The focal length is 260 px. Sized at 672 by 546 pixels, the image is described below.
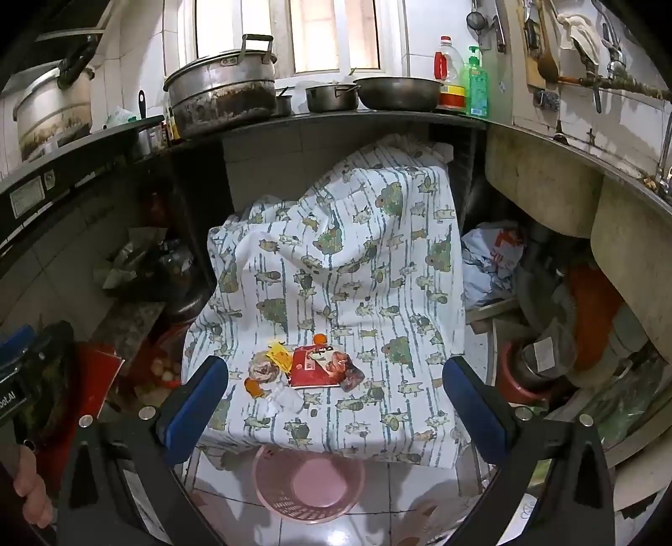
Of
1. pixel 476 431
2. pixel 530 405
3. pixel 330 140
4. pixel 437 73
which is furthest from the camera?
pixel 330 140

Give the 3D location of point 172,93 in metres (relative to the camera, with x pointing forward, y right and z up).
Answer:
(0.369, -0.363, 0.420)

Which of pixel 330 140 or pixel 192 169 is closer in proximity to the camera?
pixel 192 169

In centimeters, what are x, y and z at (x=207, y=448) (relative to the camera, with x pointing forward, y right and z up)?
(47.7, -31.3, -40.5)

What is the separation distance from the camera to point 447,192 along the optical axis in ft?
1.748

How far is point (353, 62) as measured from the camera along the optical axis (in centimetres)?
70.8

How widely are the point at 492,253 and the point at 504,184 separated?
236 mm

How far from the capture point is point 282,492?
506 mm

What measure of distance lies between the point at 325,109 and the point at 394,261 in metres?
0.489

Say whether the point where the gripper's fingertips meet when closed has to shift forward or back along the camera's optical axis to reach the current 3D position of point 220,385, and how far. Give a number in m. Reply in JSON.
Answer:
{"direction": "back", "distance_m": 0.030}

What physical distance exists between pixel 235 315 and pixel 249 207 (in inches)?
16.03

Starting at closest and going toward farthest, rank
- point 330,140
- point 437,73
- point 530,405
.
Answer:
point 530,405 < point 437,73 < point 330,140

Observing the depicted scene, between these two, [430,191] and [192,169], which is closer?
[430,191]

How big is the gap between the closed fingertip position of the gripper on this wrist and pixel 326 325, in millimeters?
492

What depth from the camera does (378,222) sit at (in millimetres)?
509

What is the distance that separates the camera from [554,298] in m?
0.445

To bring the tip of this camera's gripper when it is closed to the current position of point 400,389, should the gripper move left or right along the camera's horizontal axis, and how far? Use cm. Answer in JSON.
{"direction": "right", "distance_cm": 12.8}

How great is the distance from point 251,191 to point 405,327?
72.9cm

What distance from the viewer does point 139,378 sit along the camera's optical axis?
0.571 meters

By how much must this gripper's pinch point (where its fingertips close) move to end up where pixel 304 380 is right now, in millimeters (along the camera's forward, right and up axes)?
(358, -63, -159)

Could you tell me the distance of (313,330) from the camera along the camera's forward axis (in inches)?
24.24

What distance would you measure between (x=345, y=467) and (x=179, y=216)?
0.885 metres

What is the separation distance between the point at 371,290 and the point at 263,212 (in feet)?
1.139

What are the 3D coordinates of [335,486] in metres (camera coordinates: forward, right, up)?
(0.564, 0.000, -0.576)

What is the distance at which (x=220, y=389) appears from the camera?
0.099 m

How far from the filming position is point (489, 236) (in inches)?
24.94

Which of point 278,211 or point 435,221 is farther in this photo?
point 278,211
